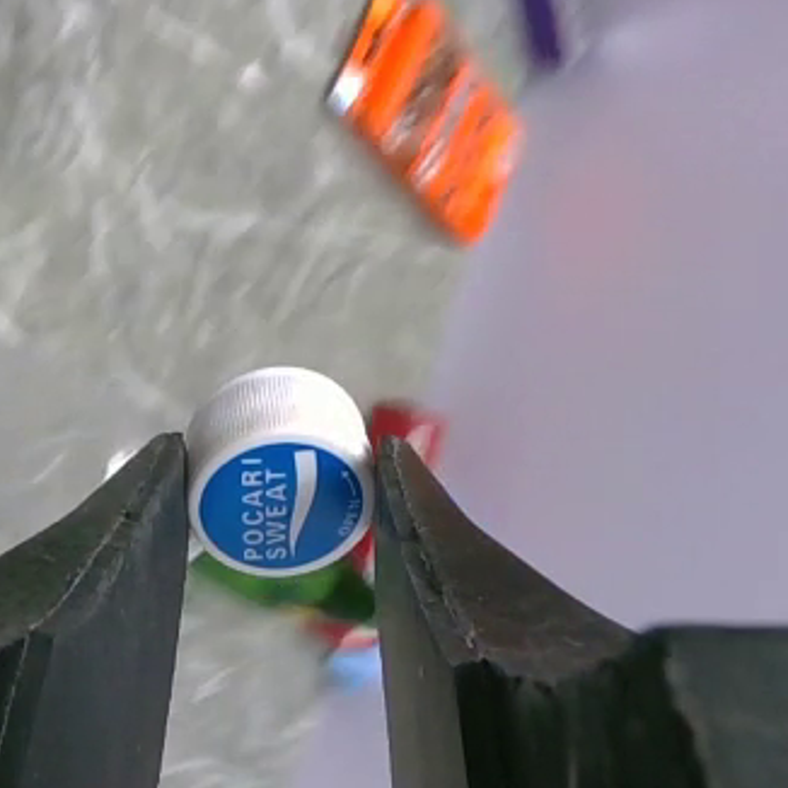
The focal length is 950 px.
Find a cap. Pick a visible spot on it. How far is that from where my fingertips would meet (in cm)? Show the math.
Where the fingertips would meet: pixel (278, 461), depth ≈ 14.9 cm
Cap: pixel (281, 491), depth ≈ 14.4 cm
Ahead = object depth - fingertip depth = 14.4 - 14.9 = -0.5 cm
Right of the fingertips ≈ 0.1 cm
Down from the fingertips ≈ 0.4 cm
Distance = √(ahead² + right² + down²) = √((-0.5)² + 0.1² + 0.4²) = 0.6 cm
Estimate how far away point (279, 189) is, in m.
0.610
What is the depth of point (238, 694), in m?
0.696
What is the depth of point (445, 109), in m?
0.677
